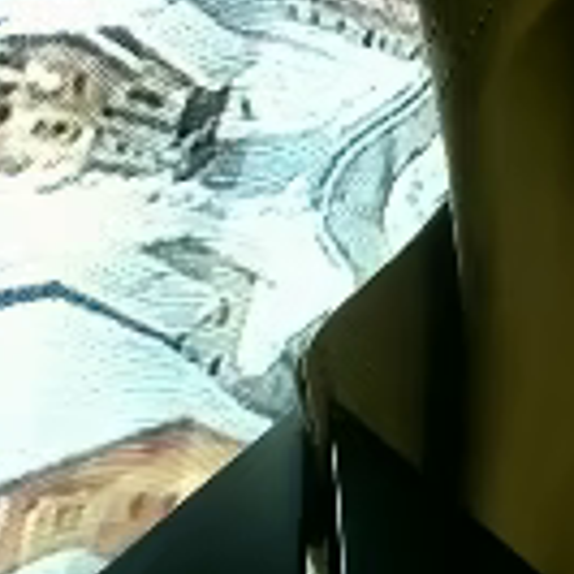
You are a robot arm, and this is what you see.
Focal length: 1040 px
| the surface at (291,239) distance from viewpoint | 17 cm |
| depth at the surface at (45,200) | 14 cm |
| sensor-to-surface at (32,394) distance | 15 cm |
